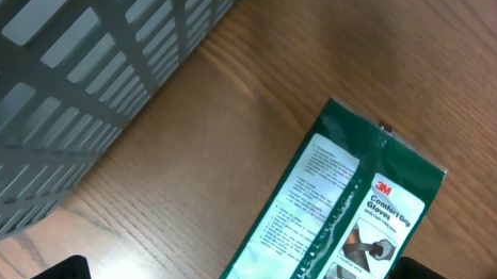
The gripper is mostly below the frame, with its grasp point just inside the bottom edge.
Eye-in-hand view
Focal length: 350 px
camera range to the grey basket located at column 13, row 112: 12.8 cm
planar gripper move to the grey basket: 8.3 cm left and 3.0 cm up
